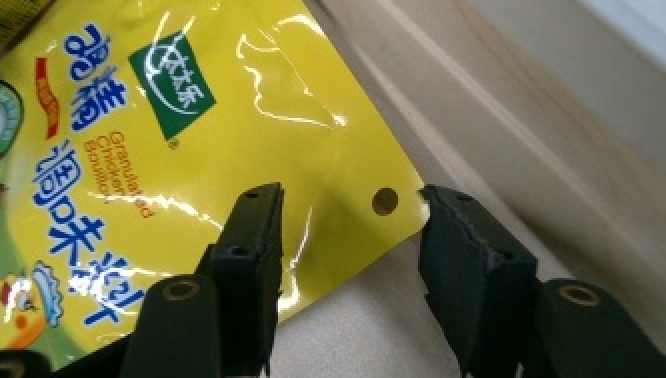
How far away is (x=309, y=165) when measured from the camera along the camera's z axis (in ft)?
0.375

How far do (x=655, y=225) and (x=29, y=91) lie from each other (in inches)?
7.67

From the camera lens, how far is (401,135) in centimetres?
12.1

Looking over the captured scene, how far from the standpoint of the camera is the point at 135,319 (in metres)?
0.119

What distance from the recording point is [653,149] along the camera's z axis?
88 millimetres

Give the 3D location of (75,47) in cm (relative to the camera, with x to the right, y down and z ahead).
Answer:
(-9.2, -5.1, 14.9)

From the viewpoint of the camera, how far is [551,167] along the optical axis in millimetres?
108

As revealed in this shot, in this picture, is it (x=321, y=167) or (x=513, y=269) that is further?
(x=321, y=167)

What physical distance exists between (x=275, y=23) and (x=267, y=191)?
5.9 cm

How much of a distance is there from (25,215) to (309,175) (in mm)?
92

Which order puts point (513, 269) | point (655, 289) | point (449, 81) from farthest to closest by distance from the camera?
point (449, 81) > point (655, 289) > point (513, 269)

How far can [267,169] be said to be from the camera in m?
0.116

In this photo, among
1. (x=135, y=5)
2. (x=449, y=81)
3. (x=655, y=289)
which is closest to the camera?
(x=655, y=289)

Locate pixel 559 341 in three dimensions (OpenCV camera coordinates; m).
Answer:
(0.030, 0.020, 0.059)

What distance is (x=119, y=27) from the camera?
140 mm

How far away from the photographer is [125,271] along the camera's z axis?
4.69 inches

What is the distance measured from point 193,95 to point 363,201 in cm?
5.9

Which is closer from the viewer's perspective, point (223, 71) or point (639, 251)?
point (639, 251)

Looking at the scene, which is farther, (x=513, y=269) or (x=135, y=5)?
(x=135, y=5)

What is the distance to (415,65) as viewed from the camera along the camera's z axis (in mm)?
123

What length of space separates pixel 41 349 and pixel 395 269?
106 millimetres

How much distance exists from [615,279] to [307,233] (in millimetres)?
72

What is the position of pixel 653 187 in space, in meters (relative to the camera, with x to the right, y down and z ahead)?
(0.072, 0.000, 0.101)
